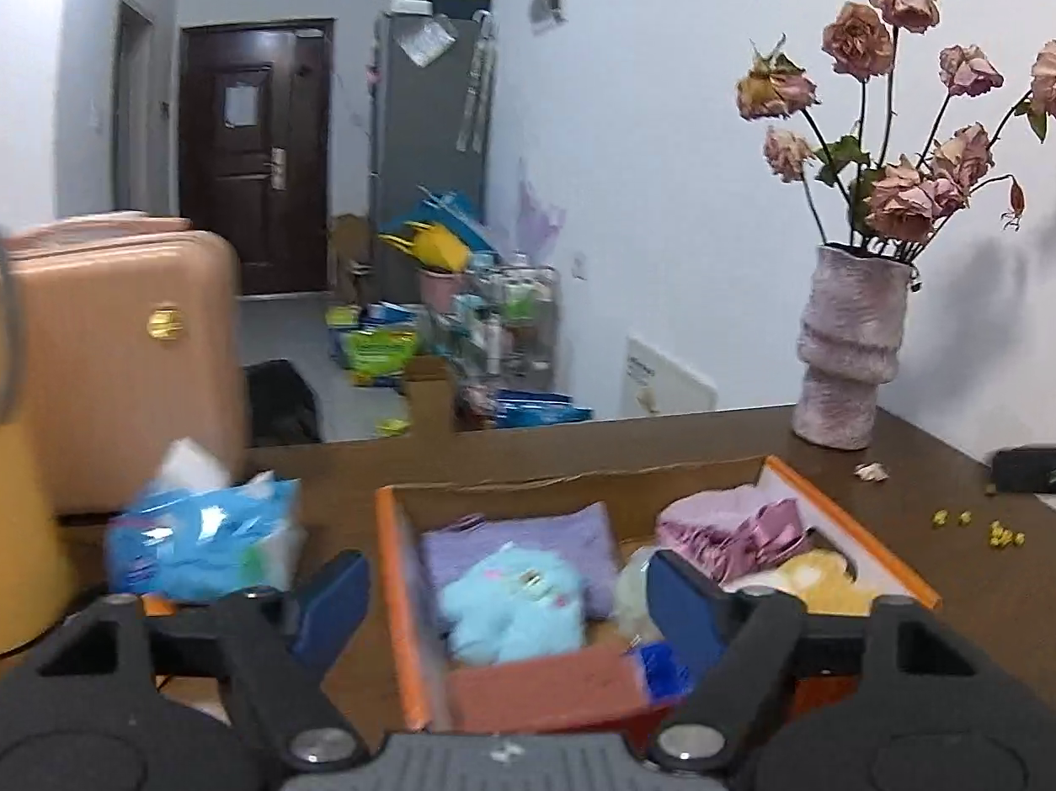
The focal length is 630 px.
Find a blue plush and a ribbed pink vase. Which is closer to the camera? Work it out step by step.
Blue plush: at (514, 607), depth ≈ 37.4 cm
Ribbed pink vase: at (851, 333), depth ≈ 64.7 cm
Depths: 37.4 < 64.7
Closer: blue plush
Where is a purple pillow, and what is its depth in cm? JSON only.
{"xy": [580, 538], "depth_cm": 45.3}
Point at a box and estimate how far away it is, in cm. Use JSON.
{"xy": [637, 496], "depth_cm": 50.0}
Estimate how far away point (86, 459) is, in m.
0.45
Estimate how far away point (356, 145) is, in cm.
425.6
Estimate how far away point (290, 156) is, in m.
4.17
